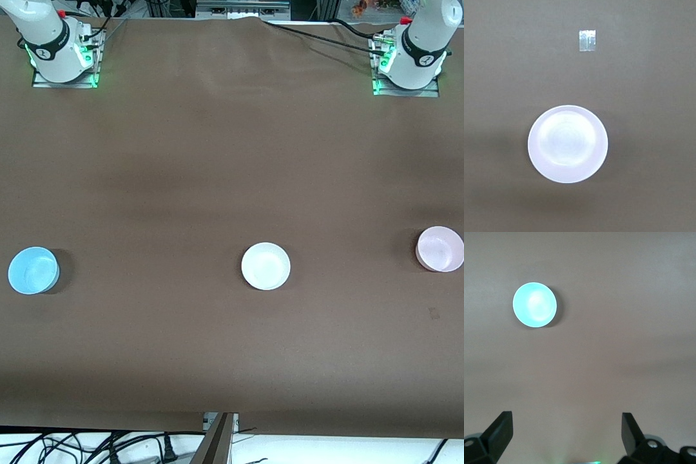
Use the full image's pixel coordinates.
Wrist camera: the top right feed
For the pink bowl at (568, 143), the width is 13cm.
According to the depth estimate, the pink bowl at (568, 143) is 56cm from the camera.
